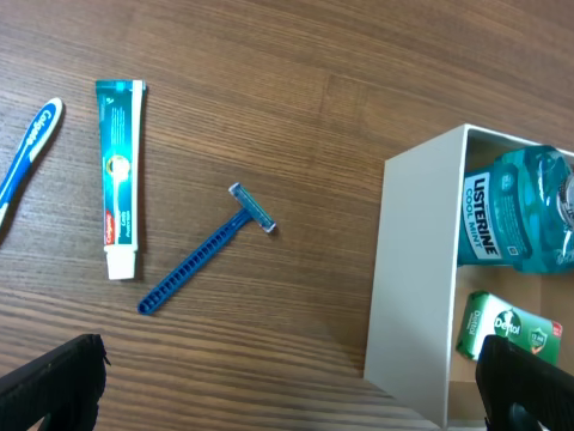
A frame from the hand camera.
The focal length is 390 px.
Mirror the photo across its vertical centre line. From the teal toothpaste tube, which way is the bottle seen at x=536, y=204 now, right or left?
left
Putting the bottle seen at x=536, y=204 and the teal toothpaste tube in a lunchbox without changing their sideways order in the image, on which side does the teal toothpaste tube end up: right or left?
left
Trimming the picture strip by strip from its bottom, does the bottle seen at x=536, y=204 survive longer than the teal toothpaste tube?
no
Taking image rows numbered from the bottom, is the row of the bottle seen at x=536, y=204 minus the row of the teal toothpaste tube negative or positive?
negative
